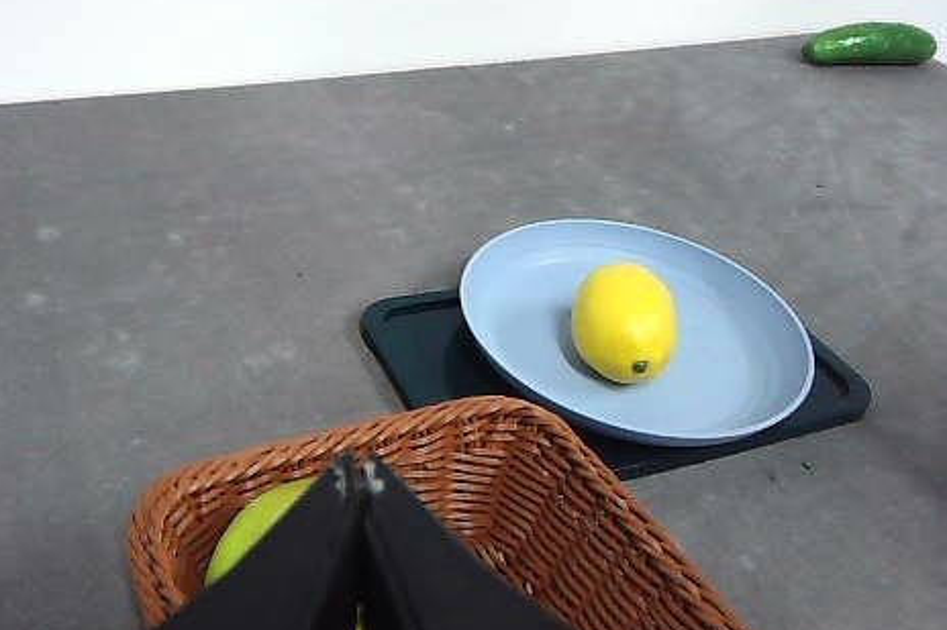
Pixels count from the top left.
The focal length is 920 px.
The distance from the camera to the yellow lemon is 49.8 cm.
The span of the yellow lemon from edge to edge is 5.5 cm.
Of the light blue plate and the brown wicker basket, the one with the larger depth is the light blue plate.
